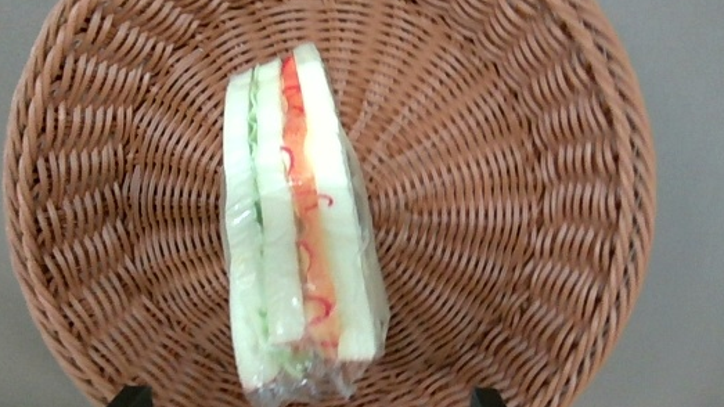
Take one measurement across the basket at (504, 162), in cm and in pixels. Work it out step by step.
Real span ~ 29.0 cm
Edges: (3, 195), (654, 195)
Apparent span = 654 - 3 = 651 px
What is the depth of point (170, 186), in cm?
27.9
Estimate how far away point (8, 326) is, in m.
0.312
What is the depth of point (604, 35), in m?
0.220
